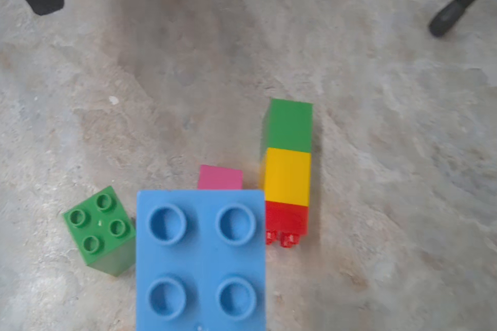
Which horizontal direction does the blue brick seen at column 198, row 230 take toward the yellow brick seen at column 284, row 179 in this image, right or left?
Right
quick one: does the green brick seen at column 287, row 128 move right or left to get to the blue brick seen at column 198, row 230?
Left
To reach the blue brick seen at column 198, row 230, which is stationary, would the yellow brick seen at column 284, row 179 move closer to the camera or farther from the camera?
Closer
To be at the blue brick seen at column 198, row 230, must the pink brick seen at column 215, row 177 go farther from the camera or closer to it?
Closer
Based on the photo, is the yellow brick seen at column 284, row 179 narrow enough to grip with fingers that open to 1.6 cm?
No
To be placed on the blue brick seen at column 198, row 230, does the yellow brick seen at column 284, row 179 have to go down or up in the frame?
Down
